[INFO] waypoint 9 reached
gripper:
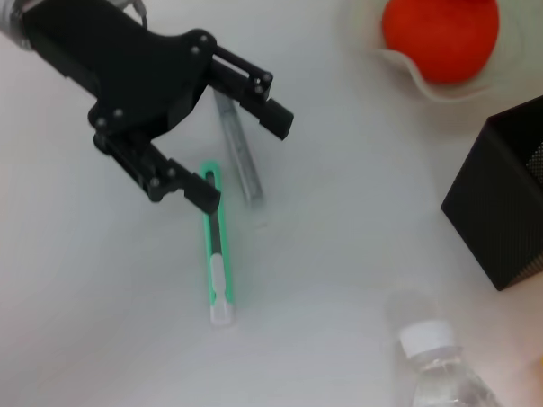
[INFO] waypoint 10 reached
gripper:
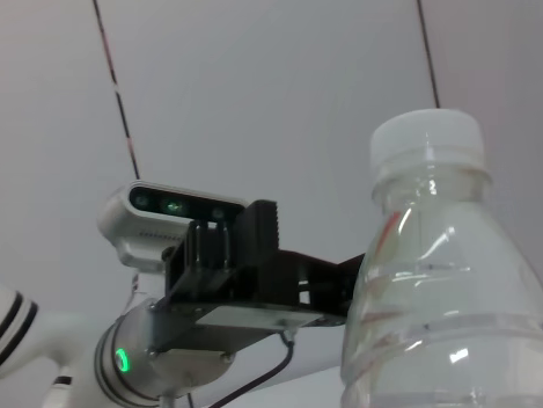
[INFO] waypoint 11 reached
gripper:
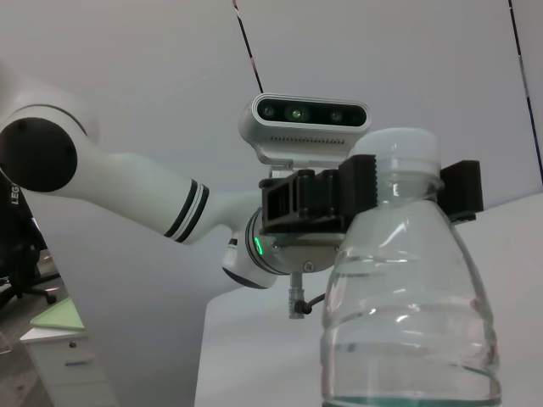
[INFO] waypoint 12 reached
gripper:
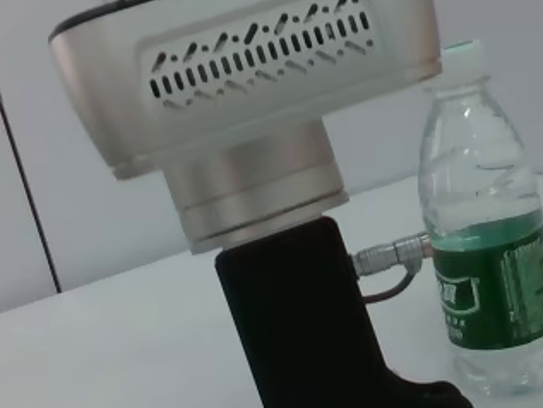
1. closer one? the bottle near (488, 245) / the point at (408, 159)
The bottle near (488, 245).
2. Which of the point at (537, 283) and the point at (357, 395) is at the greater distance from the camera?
The point at (537, 283).
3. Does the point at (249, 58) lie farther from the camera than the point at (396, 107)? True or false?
False.
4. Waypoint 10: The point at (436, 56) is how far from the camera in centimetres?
Roughly 89.4 cm.
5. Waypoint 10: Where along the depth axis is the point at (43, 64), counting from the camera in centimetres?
Roughly 80.9 cm.
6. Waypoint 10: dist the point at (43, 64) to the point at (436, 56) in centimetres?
Roughly 47.8 cm.
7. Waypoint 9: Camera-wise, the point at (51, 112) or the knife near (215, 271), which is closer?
The knife near (215, 271).
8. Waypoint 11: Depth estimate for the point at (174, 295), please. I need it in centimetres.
Roughly 85.8 cm.
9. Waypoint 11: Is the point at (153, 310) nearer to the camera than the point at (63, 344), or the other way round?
The point at (153, 310).
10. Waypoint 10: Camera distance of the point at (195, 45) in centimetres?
Roughly 84.4 cm.
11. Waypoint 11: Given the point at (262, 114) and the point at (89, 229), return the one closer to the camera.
The point at (262, 114).
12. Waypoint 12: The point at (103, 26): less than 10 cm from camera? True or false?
False.
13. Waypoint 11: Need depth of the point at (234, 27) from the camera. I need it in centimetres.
Roughly 77.1 cm.
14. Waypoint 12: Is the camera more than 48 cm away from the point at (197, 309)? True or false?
True.
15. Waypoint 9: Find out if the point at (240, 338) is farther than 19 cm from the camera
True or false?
True.
